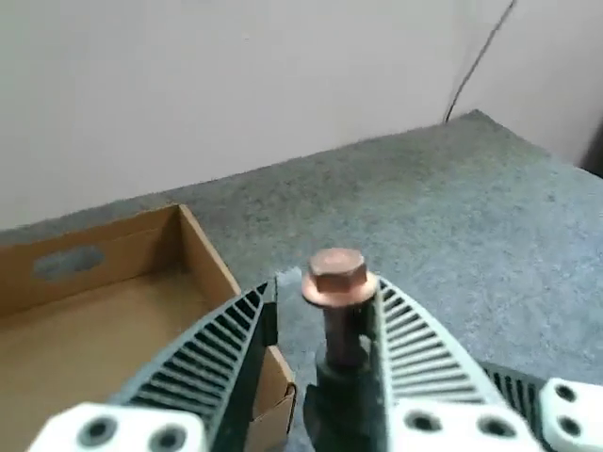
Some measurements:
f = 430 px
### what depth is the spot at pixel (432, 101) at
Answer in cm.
57.8

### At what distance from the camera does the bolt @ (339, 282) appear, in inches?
4.1

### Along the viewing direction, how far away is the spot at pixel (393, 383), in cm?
8.4

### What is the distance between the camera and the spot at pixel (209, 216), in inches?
15.8

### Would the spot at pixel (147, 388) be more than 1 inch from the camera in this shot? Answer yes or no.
yes

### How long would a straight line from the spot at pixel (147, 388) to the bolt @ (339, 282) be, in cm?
4.8

